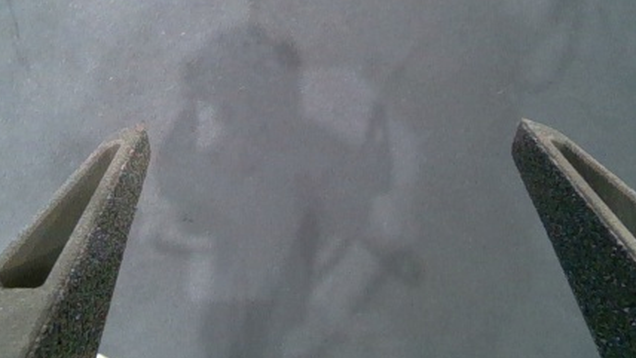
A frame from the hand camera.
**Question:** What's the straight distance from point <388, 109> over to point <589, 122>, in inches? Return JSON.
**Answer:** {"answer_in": 5}

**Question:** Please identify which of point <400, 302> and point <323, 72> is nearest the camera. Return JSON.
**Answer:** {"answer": "point <323, 72>"}

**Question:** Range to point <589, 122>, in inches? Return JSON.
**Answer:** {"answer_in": 11}

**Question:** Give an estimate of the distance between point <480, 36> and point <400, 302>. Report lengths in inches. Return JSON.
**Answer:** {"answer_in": 6}

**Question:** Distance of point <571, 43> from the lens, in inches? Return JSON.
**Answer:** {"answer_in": 11}

